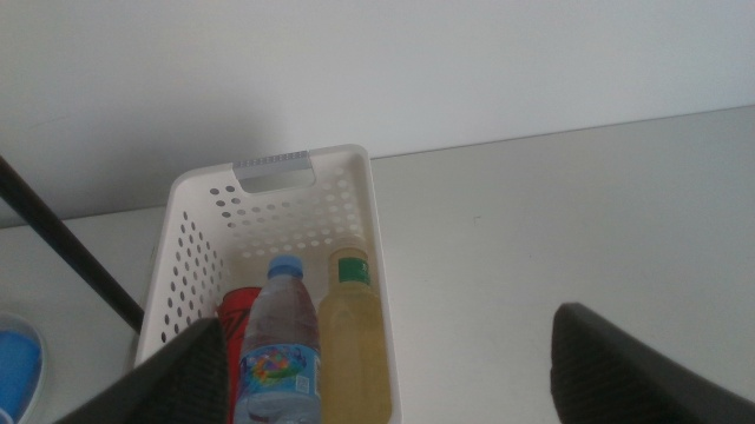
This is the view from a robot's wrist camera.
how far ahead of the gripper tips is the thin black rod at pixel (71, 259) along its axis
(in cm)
30.2 cm

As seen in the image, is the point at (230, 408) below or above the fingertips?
below

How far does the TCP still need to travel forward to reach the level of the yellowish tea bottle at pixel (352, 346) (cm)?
25.7 cm

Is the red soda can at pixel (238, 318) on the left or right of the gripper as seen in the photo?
left

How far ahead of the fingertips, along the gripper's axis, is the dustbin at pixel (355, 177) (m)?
0.382 m

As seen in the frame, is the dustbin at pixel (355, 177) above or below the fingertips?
above

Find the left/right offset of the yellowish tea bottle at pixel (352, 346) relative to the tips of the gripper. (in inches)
left by 1.0 in

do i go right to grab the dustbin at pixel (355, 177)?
no

